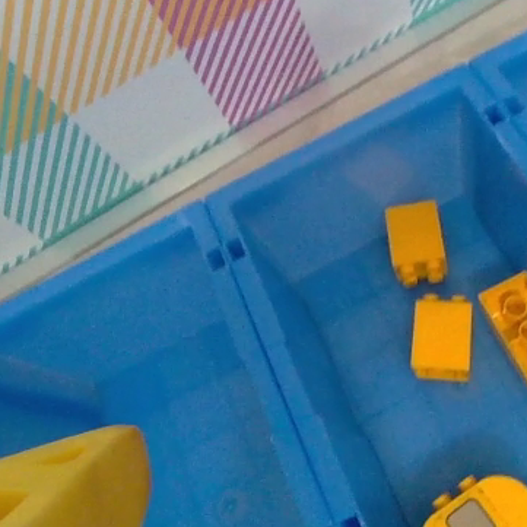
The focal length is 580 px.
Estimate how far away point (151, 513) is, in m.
0.341
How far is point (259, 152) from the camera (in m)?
0.463
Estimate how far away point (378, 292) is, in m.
0.369
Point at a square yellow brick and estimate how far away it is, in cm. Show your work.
Location: (441, 346)
Edges: (439, 378), (444, 301)
Size in pixels = sqrt((444 - 439)^2 + (378 - 301)^2) = 77 px
Actual size: about 4.3 cm
Depth = focal length * actual size / size in pixels = 580 * 4.3 / 77 = 32.4 cm
